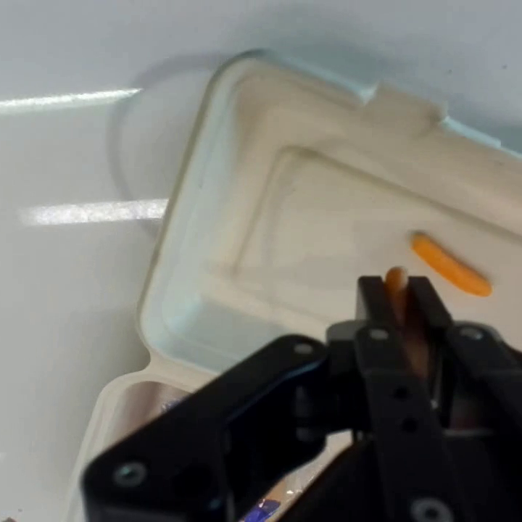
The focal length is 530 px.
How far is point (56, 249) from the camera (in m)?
0.272
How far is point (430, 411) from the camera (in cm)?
9.3
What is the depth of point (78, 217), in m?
0.264
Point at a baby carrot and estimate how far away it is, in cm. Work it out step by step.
Location: (444, 263)
Endpoints: (411, 238), (488, 295)
Span in pixels = √((488 − 411)² + (295 − 238)²) = 96 px
Physical span ≈ 4.8 cm
Distance from the camera = focal length × physical span ÷ span in pixels = 530 × 4.8 ÷ 96 = 26.5 cm
